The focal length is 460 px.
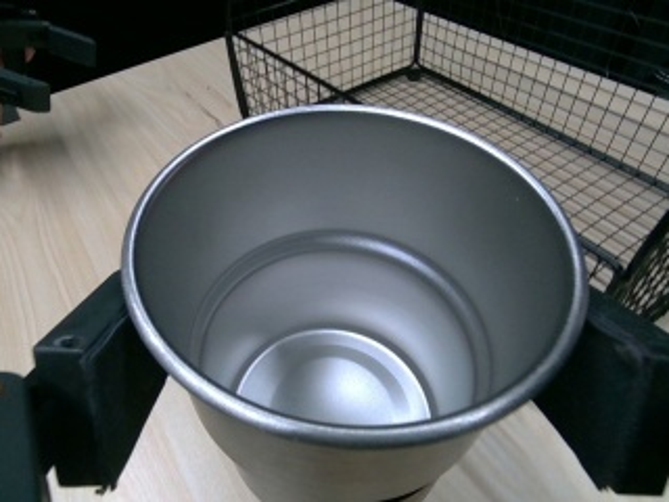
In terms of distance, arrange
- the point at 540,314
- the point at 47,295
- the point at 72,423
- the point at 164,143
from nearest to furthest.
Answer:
the point at 72,423
the point at 540,314
the point at 47,295
the point at 164,143

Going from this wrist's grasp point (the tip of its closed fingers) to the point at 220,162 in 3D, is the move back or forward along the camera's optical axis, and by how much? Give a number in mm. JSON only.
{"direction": "back", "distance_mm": 18}

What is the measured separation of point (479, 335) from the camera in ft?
0.337

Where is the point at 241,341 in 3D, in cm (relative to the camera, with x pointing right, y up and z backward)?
(-2.6, -2.5, -12.4)

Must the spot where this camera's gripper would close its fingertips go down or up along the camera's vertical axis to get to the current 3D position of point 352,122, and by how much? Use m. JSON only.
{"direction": "up", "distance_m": 0.037}

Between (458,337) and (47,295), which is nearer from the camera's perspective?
(458,337)

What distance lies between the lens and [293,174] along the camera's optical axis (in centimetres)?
10.8

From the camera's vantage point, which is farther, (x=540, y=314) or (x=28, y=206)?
(x=28, y=206)

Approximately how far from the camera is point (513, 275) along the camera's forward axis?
0.307 ft

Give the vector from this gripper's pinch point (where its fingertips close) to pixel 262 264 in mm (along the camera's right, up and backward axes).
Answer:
(-18, 5, -6)

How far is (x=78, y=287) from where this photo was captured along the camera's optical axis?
299 mm

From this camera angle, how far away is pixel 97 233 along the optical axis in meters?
0.337

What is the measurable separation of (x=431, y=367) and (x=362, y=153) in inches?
2.24

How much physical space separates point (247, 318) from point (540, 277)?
0.073m

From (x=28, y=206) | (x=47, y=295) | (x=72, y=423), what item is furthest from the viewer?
(x=28, y=206)

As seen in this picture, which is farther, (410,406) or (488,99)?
(488,99)

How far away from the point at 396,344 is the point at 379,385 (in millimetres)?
13

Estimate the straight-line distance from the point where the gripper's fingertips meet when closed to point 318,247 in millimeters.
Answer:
15

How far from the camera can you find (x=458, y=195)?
0.333 feet

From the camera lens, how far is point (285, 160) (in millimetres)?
104

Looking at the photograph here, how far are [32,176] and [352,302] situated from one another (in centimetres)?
39.0

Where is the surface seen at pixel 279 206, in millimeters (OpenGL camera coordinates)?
(-14, 11, -111)

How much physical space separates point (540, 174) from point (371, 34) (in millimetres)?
308

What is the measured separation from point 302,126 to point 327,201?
22 millimetres

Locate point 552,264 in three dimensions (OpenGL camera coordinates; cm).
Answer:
(3.8, -0.2, -8.2)

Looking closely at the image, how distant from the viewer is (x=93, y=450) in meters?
0.063

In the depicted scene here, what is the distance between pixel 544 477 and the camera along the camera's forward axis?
21.5 cm
